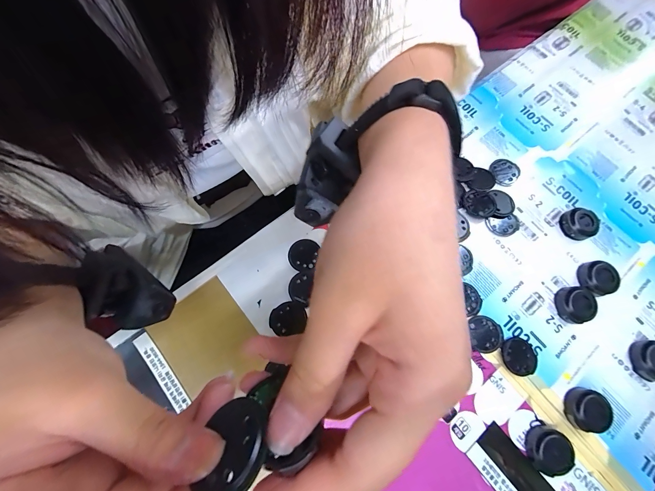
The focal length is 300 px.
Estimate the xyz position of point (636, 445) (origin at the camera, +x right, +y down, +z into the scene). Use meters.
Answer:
(0.240, 0.155, 0.230)

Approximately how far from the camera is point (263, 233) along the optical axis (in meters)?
0.265

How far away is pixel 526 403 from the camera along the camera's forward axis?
23.5 cm

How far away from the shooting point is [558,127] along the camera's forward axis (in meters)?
0.323

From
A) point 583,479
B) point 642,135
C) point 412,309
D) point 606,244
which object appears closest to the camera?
point 412,309

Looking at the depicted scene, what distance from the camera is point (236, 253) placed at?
261 millimetres

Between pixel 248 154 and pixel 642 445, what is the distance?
37.7 centimetres

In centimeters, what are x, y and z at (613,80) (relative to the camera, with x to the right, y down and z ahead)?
(34.0, -19.7, 35.3)

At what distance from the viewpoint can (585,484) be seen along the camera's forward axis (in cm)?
21.8

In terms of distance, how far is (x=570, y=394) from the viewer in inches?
9.30

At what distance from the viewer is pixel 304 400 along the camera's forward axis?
94 mm

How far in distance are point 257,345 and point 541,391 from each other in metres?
0.243

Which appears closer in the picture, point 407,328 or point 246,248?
point 407,328

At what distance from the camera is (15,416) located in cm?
8.5

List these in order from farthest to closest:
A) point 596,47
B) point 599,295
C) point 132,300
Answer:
point 596,47, point 599,295, point 132,300

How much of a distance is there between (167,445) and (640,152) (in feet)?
1.554

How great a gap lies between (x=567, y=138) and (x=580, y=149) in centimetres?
1.8

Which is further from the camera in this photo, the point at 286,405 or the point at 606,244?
the point at 606,244

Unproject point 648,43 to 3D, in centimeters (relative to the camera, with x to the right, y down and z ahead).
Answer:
(41.0, -25.8, 37.9)

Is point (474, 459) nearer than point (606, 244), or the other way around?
point (474, 459)

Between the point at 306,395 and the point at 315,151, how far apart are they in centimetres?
12.1

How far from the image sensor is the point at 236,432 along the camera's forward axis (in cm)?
9.7

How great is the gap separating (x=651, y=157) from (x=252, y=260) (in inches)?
16.93
